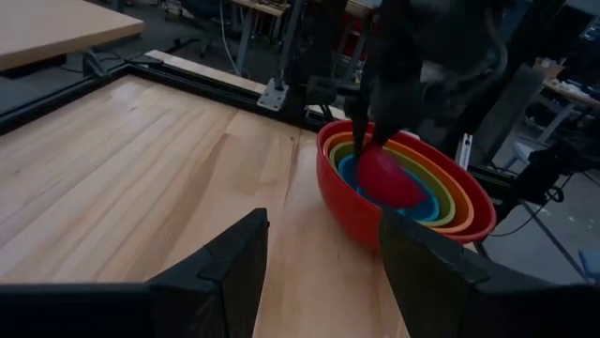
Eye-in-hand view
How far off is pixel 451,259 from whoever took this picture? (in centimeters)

6.9 cm.

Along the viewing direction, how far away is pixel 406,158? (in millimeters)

506 mm.

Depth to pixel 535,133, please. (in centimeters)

357.6 cm.

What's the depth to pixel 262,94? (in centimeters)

69.8 cm.

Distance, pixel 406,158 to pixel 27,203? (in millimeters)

513 mm.

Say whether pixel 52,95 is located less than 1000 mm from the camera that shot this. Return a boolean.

True

